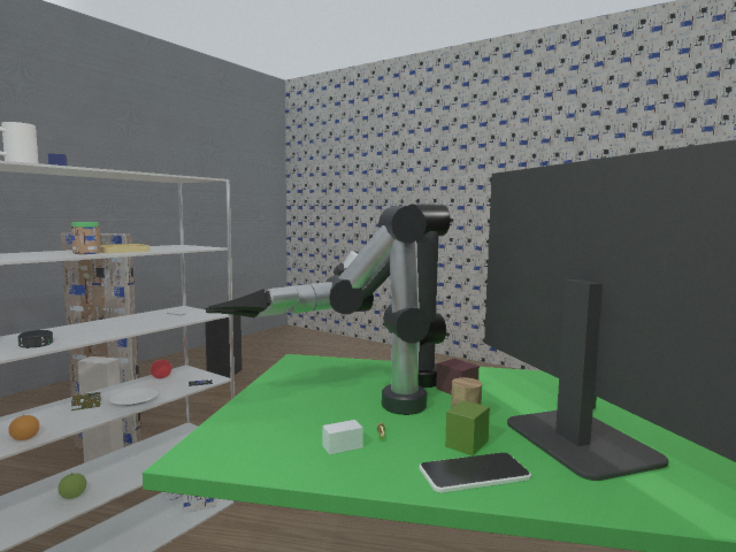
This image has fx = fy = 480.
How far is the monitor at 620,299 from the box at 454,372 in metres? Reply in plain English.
In the real scene, the monitor at 620,299 and the box at 454,372 are separated by 0.394 m, point to point.

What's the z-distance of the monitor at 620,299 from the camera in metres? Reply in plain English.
As far as I can tell, the monitor at 620,299 is 0.738 m from the camera.

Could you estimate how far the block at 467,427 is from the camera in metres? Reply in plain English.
In camera coordinates, the block at 467,427 has a depth of 0.780 m.

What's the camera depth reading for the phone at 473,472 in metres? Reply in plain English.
As far as I can tell, the phone at 473,472 is 0.715 m from the camera.

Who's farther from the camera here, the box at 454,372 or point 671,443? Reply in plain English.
Between the box at 454,372 and point 671,443, the object deeper in the scene is the box at 454,372.

